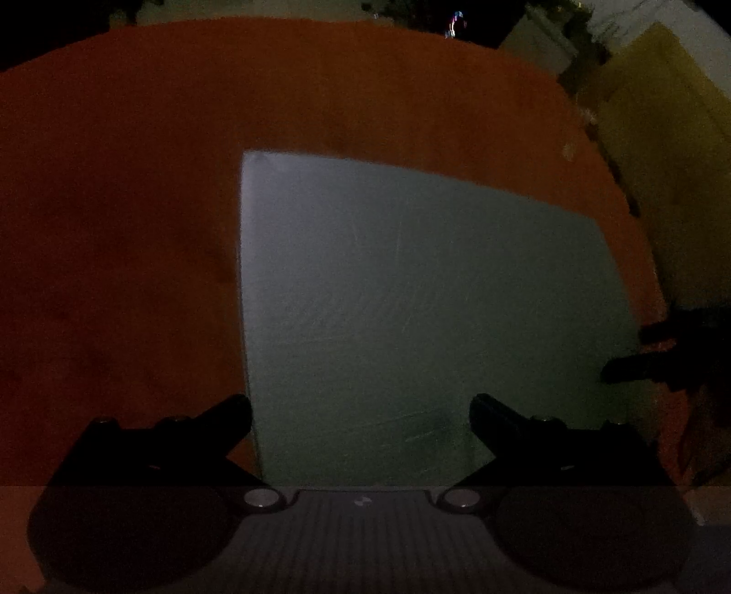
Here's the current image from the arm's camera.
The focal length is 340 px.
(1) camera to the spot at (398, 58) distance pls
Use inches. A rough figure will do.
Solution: 20 in
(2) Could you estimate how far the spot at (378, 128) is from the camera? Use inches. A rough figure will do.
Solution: 17 in
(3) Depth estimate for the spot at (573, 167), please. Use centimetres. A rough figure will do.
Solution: 57 cm
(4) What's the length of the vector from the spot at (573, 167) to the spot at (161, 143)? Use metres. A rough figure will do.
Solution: 0.74 m
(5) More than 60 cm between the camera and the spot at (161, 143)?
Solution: no
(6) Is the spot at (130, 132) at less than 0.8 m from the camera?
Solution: yes
